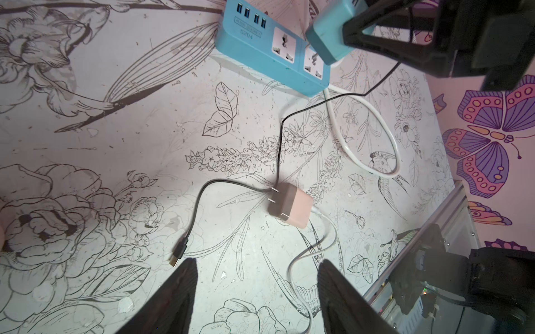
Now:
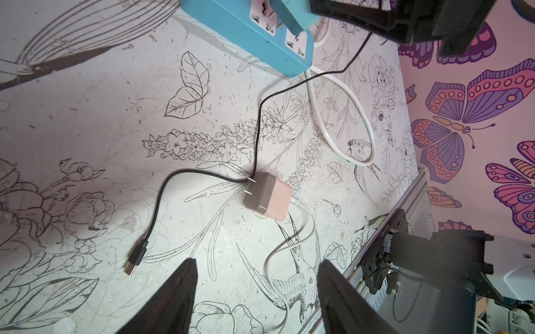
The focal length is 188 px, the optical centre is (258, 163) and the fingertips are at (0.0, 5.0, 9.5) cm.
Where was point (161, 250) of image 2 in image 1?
[198, 248]
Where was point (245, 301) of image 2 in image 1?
[269, 303]
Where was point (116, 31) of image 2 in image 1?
[168, 72]
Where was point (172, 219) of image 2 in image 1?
[206, 221]
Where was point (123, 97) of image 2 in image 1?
[172, 121]
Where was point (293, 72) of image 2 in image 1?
[311, 91]
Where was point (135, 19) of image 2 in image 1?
[181, 61]
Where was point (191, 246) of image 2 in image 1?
[222, 246]
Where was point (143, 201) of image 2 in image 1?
[185, 205]
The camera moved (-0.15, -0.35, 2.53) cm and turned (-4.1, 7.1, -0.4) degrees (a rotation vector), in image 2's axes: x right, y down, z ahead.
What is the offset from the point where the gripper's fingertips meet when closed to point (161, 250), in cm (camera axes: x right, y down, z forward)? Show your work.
Same point in image 1: (198, 248)
Lens distortion: small
With the camera's turn undone = (198, 248) rotated by (4.1, -7.1, 0.4) degrees = (173, 235)
Shift in y = 235 - 250 = -15 px
Pixels from centre = 235 - 163 = 72 px
Depth = (focal length * move down - pixels from centre * move ahead) / shift = (188 * (-0.35) - 72 * 2.53) / (-15) = (-65.8 - 182.16) / (-15) = -247.96 / (-15) = 16.5 cm
Right of the camera ~ -8.5 cm
Down from the camera ~ 7.1 cm
Offset = (right, down, depth) - fingertips = (-8.5, 7.1, 16.5) - (0.0, 5.0, 9.5) = (-8.5, 2.1, 7.0) cm
If I closed now, would that point be between the fingertips? no
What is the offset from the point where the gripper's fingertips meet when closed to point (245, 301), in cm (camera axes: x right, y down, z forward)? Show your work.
Same point in image 1: (269, 303)
Lens distortion: small
With the camera's turn undone = (269, 303) rotated by (4.1, -7.1, 0.4) degrees = (245, 283)
Shift in y = 283 - 301 = -18 px
Pixels from centre = 283 - 163 = 120 px
Depth = (focal length * move down - pixels from centre * move ahead) / shift = (188 * (-0.35) - 120 * 2.53) / (-18) = (-65.8 - 303.6) / (-18) = -369.4 / (-18) = 20.5 cm
Right of the camera ~ -1.5 cm
Down from the camera ~ 14.0 cm
Offset = (right, down, depth) - fingertips = (-1.5, 14.0, 20.5) - (0.0, 5.0, 9.5) = (-1.5, 9.0, 11.0) cm
If I closed now, would that point be between the fingertips? no
